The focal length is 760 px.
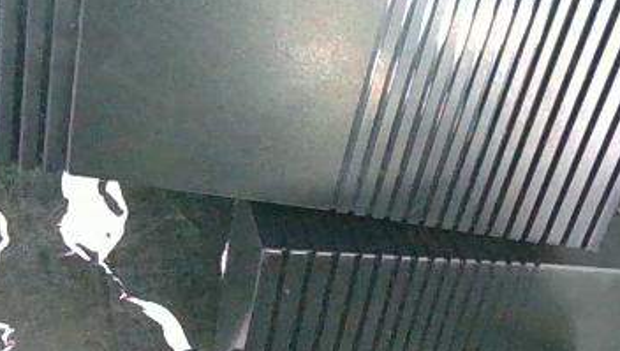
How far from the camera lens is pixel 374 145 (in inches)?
4.56

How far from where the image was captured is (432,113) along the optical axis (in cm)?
11.5

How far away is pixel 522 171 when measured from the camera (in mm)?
122

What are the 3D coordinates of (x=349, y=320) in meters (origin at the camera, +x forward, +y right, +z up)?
(0.126, 0.007, -0.024)

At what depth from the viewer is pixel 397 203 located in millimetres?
121

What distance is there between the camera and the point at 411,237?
0.127 meters

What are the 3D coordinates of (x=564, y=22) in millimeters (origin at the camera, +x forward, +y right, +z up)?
(112, 38, 22)

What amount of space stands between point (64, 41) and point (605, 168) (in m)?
0.084

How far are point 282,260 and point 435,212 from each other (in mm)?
26

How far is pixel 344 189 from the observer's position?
118mm

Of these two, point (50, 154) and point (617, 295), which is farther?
point (617, 295)

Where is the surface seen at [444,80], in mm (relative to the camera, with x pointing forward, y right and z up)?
(114, 20, 14)

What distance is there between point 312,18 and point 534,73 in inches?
1.37

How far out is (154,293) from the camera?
0.150 m

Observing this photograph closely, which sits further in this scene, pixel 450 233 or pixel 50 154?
pixel 450 233

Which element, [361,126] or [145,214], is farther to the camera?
[145,214]

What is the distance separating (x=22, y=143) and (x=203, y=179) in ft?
0.079

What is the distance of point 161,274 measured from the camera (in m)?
0.149

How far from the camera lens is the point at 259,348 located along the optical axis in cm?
12.7

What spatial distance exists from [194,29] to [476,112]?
0.043 meters
